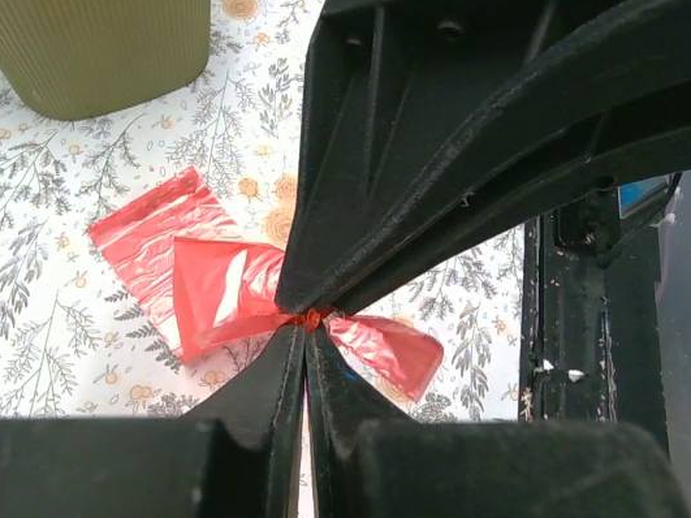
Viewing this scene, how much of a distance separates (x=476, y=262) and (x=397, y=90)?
1.330 feet

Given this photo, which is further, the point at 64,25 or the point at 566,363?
the point at 566,363

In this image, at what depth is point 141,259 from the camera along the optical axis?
0.440 m

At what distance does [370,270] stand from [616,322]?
0.466 metres

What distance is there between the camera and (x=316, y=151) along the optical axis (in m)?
0.137

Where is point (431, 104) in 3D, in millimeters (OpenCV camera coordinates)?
(19, -34, 116)

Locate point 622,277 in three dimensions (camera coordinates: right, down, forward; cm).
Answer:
(28.1, 1.9, 53.6)

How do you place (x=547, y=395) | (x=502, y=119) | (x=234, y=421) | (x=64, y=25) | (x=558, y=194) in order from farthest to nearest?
(x=547, y=395)
(x=64, y=25)
(x=558, y=194)
(x=502, y=119)
(x=234, y=421)

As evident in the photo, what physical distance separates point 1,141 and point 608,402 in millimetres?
615

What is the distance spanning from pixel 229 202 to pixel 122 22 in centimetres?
17.3

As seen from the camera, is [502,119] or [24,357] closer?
[502,119]

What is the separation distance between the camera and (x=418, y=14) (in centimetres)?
11.5

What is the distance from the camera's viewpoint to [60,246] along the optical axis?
43.1 cm

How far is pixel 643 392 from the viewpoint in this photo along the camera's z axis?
490mm

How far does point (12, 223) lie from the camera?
0.430 meters

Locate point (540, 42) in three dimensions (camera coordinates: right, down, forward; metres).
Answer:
(0.035, -0.039, 0.096)

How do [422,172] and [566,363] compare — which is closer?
[422,172]

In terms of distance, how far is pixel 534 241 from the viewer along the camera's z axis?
0.533 meters

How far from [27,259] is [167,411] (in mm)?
181

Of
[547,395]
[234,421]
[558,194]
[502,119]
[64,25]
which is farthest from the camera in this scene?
[547,395]

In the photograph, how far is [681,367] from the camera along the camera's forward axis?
1.669ft

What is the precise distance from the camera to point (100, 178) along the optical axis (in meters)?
0.462

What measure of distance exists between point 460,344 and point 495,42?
39.2 centimetres
